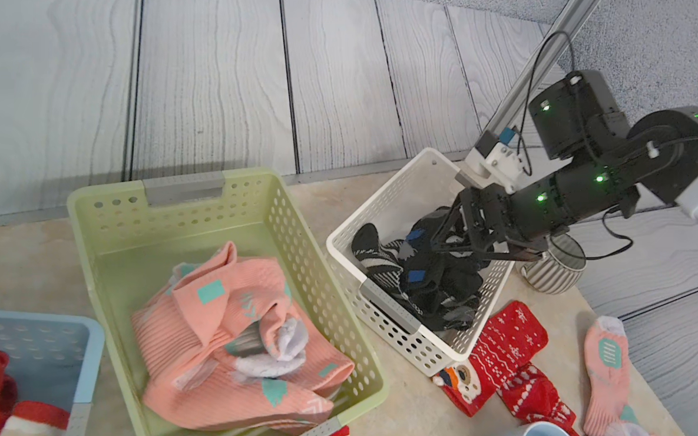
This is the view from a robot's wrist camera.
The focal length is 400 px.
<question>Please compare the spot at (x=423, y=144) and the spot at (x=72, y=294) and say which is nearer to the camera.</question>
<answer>the spot at (x=72, y=294)</answer>
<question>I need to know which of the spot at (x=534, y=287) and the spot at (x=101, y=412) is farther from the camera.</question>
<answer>the spot at (x=534, y=287)</answer>
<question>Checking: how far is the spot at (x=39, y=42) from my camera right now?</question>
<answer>38.5 cm</answer>
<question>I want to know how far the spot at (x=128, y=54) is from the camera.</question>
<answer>42.3 cm</answer>
